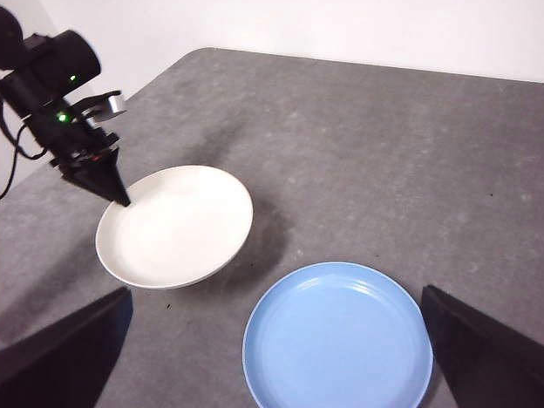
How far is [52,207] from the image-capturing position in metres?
0.705

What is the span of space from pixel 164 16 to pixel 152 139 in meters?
0.437

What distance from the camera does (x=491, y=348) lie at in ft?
0.285

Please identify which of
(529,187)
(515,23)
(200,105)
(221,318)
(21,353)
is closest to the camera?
(21,353)

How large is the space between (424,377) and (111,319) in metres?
0.361

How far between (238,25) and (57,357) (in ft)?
3.148

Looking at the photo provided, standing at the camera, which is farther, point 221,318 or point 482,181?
point 482,181

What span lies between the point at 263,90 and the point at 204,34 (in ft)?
0.988

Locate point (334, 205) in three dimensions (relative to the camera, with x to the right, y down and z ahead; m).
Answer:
(0.092, 0.002, 0.578)

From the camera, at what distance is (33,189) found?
75.1 centimetres

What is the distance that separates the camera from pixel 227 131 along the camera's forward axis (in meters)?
0.759

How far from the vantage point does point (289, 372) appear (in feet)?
1.392

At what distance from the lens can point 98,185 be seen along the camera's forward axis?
1.542 feet

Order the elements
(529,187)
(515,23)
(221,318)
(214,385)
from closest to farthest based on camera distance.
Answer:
(214,385), (221,318), (529,187), (515,23)

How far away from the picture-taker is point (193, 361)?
1.509ft

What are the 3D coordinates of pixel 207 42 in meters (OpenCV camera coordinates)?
(-0.167, -0.417, 1.018)

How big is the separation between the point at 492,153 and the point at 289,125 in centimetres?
33.7

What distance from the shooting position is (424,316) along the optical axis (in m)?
0.121

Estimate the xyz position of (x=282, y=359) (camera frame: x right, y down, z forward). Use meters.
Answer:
(0.012, 0.172, 0.434)

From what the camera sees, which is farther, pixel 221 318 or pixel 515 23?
pixel 515 23

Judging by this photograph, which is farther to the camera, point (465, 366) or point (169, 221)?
point (169, 221)

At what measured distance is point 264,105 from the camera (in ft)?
2.598

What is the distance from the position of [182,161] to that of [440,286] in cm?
47.9
